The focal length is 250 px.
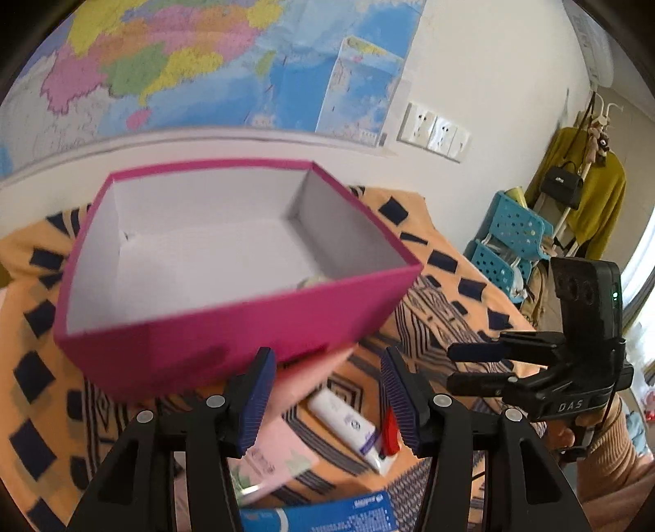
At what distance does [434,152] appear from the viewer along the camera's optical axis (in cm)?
47.7

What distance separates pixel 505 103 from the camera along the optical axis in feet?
1.43

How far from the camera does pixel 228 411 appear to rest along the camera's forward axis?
0.224ft

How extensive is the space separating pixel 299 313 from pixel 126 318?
7.52 inches

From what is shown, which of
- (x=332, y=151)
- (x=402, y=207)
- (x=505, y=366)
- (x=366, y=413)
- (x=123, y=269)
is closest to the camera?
(x=366, y=413)

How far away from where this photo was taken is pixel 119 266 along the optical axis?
0.23 meters

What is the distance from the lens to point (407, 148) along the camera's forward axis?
442mm

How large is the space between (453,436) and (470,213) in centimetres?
85.1

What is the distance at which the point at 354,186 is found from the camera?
44.0cm

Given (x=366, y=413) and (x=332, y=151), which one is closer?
(x=366, y=413)

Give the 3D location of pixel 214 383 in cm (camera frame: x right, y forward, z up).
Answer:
(-9.6, 18.4, -8.2)

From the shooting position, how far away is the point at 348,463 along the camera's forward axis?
16.6 cm

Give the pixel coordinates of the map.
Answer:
(184,61)

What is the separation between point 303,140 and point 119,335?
367 mm

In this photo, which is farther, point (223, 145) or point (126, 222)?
point (223, 145)

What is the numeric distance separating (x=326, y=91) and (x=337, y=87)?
0.02 meters

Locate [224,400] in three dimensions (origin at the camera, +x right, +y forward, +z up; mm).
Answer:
(-35, 72, -38)

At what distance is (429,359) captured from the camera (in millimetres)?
268
